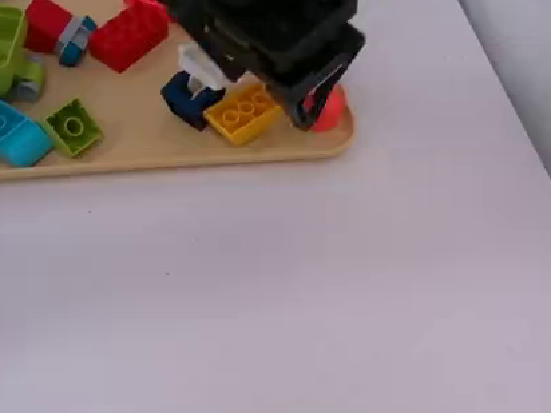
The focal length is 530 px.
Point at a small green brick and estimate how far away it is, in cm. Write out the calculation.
Position in the image: (74, 128)
Endpoints: (58, 110), (86, 150)
Size in pixels = sqrt((86 - 58)**2 + (150 - 110)**2) = 49 px
Physical size ~ 3.4 cm
Depth = focal length * physical size / size in pixels = 530 * 3.4 / 49 = 36.8 cm
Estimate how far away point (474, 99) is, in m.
0.51
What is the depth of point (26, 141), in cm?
37.1
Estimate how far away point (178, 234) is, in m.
0.39
